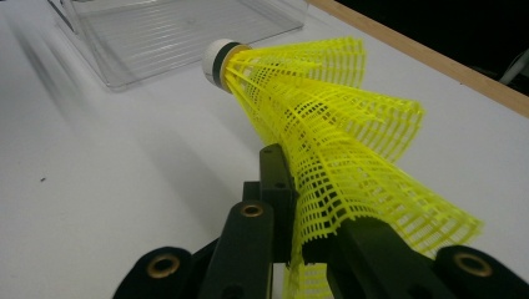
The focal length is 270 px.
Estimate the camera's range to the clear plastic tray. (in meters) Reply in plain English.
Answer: 0.287 m or so.
